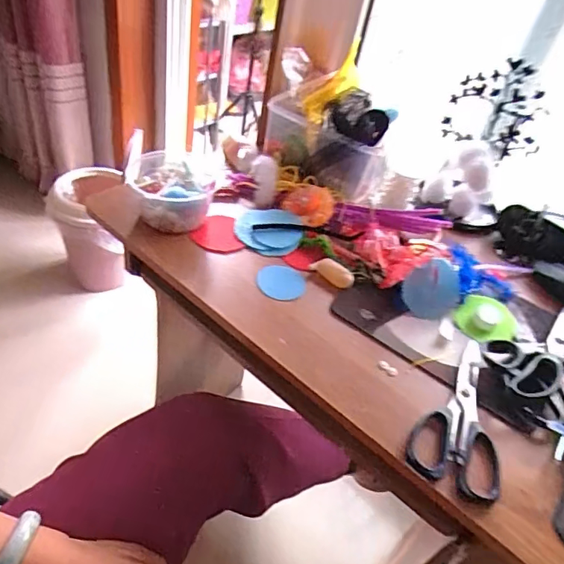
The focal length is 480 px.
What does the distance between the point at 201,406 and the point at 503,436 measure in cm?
32.8

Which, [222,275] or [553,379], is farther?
[222,275]

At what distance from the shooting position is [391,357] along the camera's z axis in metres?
0.522

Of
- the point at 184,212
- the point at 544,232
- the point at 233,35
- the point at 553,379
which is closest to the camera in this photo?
the point at 553,379

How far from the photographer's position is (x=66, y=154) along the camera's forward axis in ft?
4.975

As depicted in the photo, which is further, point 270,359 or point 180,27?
point 180,27

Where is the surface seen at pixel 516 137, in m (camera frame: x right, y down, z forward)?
(0.327, -0.201, 0.672)

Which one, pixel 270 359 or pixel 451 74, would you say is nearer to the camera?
pixel 270 359

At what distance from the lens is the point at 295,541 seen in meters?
1.388

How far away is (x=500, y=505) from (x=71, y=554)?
0.379 metres

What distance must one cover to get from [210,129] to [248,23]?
1.482 ft

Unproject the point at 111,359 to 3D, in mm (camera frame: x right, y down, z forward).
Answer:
(-467, 211, 1319)

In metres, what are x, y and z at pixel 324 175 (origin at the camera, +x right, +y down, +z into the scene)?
(0.063, -0.156, 0.709)

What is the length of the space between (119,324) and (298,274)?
3.031 ft

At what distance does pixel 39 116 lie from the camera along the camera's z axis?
1.488m

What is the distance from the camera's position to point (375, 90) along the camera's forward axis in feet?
3.657

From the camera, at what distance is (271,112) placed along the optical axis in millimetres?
701

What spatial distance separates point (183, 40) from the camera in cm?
146.2

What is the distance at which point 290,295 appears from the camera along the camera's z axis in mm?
565

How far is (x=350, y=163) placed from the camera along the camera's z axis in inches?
27.29

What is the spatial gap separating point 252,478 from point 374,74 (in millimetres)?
905

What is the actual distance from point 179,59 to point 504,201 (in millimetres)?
1164

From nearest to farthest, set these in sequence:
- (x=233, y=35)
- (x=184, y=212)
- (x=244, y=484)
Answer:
(x=244, y=484), (x=184, y=212), (x=233, y=35)
